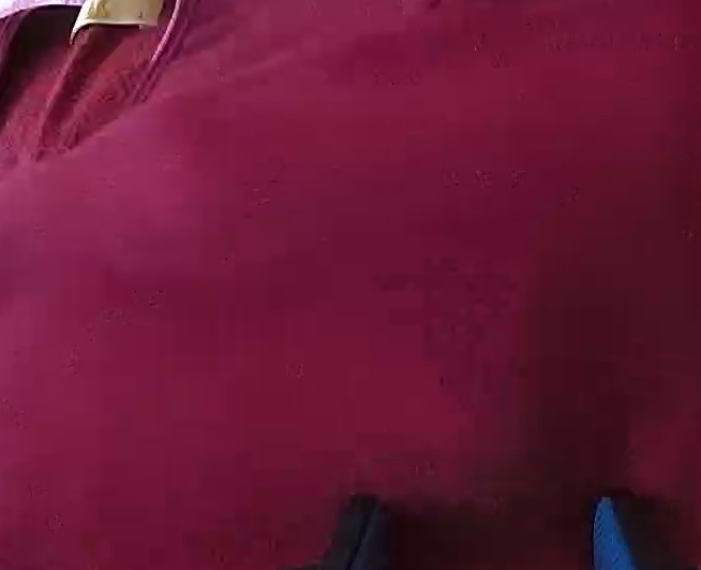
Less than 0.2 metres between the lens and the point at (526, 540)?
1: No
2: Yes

2

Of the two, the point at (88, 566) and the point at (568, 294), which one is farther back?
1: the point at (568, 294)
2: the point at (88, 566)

2

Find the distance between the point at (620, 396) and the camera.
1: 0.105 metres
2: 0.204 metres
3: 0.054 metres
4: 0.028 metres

1

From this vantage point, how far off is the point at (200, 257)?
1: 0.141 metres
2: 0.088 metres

1

